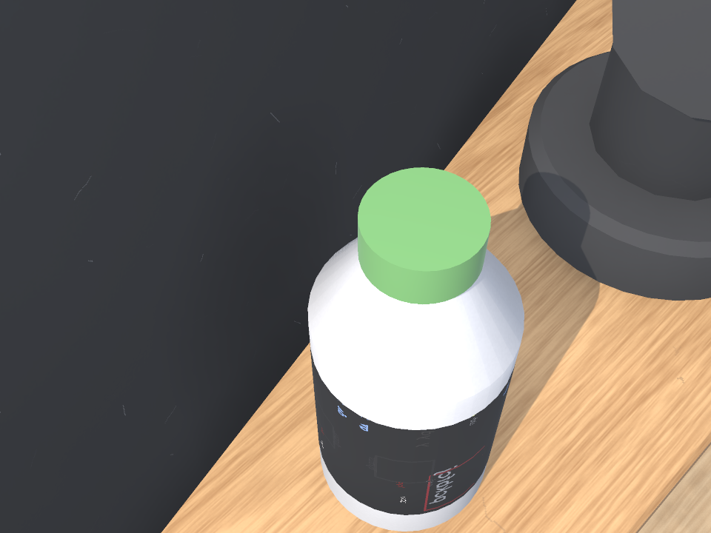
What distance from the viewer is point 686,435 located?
0.306 metres

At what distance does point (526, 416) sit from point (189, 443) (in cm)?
11.6

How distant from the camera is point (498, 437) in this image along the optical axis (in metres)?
0.306

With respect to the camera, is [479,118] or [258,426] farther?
[479,118]

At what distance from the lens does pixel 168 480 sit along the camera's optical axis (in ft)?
0.898

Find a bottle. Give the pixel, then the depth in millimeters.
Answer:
(412, 352), 210 millimeters

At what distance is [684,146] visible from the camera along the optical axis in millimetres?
302

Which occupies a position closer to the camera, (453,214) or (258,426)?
(453,214)

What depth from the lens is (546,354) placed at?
1.067ft

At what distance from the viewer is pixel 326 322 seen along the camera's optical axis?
0.223 metres

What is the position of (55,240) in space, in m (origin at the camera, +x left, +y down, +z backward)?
(0.058, -0.005, -0.174)

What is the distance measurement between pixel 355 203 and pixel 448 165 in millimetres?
86

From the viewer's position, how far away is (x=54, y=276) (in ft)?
0.586

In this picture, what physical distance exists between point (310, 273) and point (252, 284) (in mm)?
39

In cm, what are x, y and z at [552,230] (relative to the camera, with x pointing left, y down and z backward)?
(-7.5, -1.4, -34.1)

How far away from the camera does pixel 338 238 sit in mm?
306

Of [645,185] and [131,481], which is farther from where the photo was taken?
[645,185]
